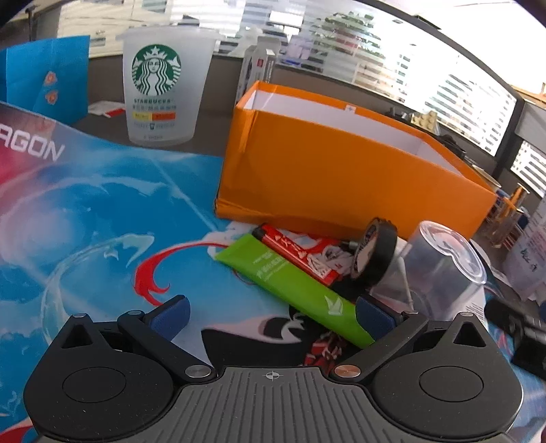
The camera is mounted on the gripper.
Relative to the camera, the spot at pixel (70,280) sits at a depth of 14.2 cm.
Comparing the spot at pixel (107,99) and the spot at pixel (274,153), the smaller distance from the camera belongs to the spot at pixel (274,153).
Comparing the spot at pixel (437,291) with the spot at pixel (461,88), the nearer to the camera is the spot at pixel (437,291).
Looking through the camera, the spot at pixel (458,170) is about 27.4 cm away.
The depth of the spot at pixel (222,326) is 15.2 cm.
